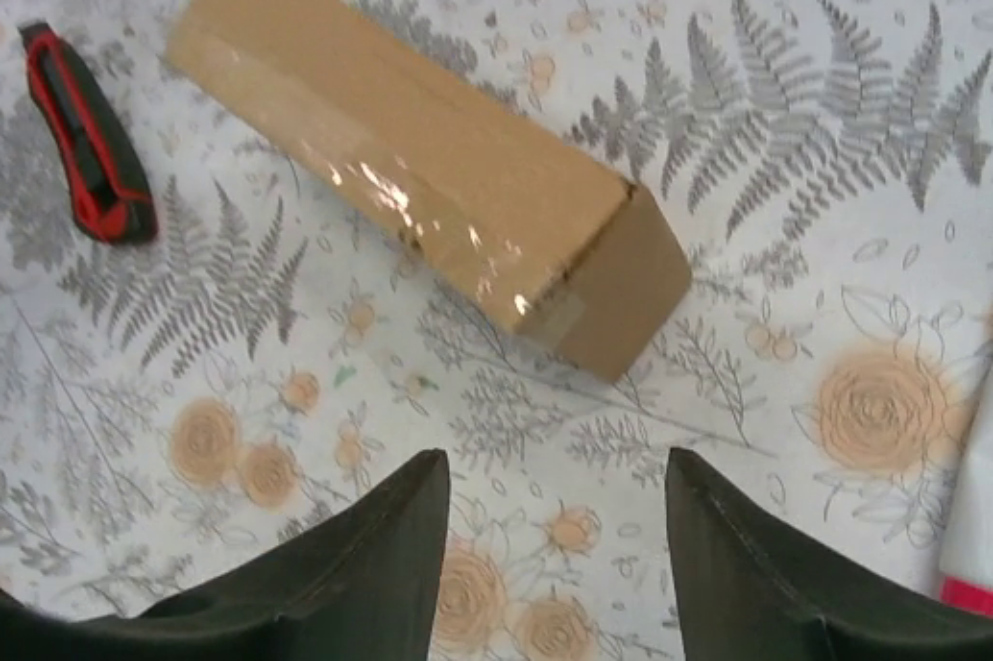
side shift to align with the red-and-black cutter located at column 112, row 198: left: 8.8 inches
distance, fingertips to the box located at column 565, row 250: 2.8 inches
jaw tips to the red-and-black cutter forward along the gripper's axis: 8.7 inches
